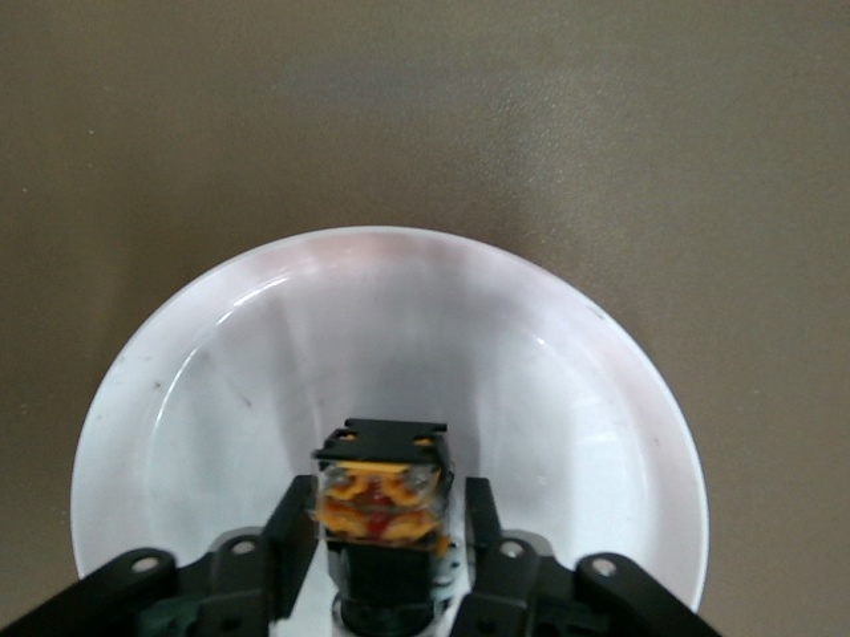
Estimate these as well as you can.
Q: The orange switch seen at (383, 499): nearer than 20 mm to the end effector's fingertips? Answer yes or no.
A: No
